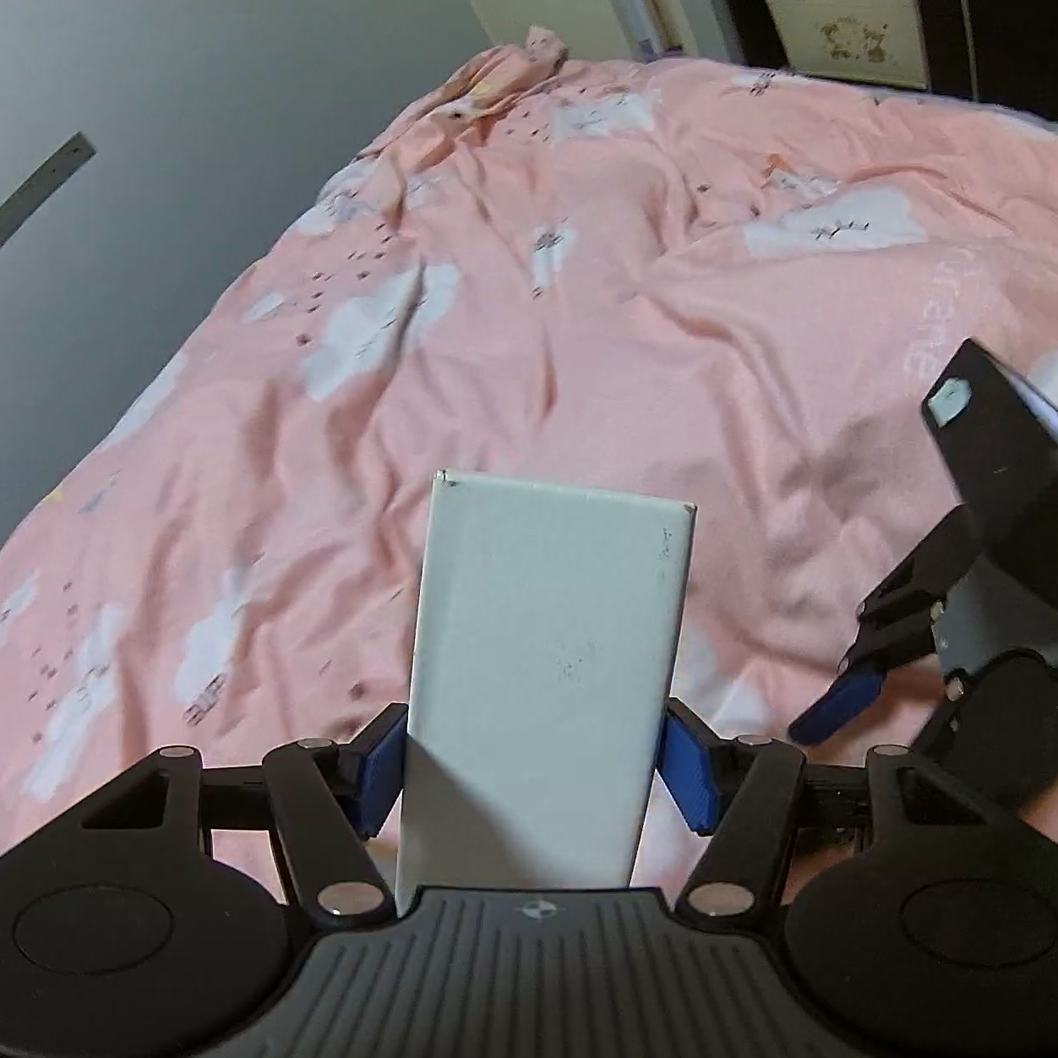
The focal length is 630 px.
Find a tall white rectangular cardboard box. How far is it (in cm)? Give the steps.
Position in the image: (544, 668)
Endpoints: (410, 688), (661, 720)
Size in pixels = sqrt((661 - 410)**2 + (720 - 688)**2) = 253 px
Actual size ~ 5.1 cm
Depth = focal length * actual size / size in pixels = 630 * 5.1 / 253 = 12.7 cm
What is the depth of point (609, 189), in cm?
51.6
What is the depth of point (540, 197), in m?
0.535
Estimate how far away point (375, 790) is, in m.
0.108
